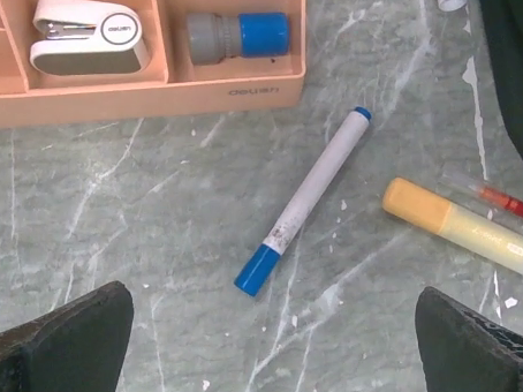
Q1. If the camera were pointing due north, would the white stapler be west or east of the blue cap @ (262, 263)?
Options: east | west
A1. west

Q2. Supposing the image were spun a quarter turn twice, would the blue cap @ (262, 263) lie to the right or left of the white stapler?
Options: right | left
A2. left

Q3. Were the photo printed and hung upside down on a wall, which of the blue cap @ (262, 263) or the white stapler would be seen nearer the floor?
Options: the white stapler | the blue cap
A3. the white stapler

